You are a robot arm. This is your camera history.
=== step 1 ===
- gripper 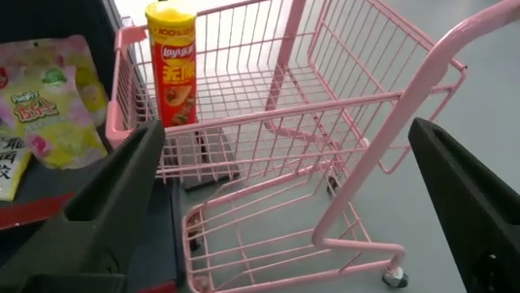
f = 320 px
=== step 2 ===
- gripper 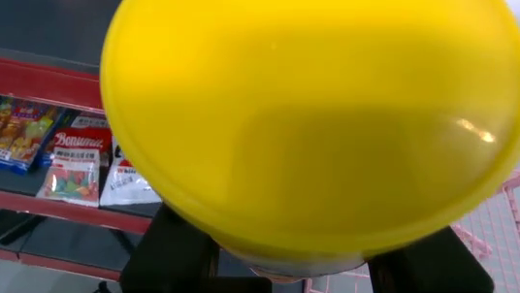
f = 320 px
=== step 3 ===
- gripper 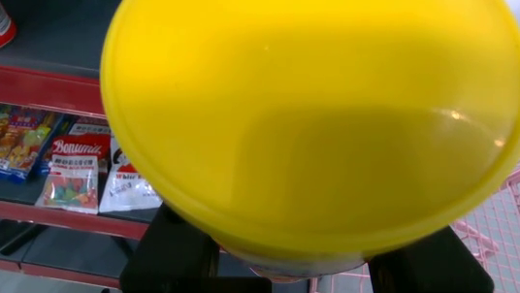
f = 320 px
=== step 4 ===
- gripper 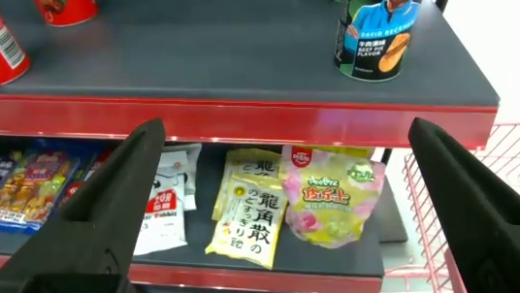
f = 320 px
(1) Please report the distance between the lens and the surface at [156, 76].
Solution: Roughly 31.0 cm
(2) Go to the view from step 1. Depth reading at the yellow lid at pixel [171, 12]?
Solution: Roughly 42.7 cm
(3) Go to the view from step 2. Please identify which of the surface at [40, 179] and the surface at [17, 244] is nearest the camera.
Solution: The surface at [40, 179]
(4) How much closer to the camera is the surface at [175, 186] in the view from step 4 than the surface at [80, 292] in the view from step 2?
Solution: 34.0 cm
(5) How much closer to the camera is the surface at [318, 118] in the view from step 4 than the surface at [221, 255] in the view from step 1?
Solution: 71.0 cm
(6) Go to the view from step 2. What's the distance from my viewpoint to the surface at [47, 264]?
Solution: Roughly 96.1 cm
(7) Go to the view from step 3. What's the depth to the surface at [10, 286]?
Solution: Roughly 101.2 cm
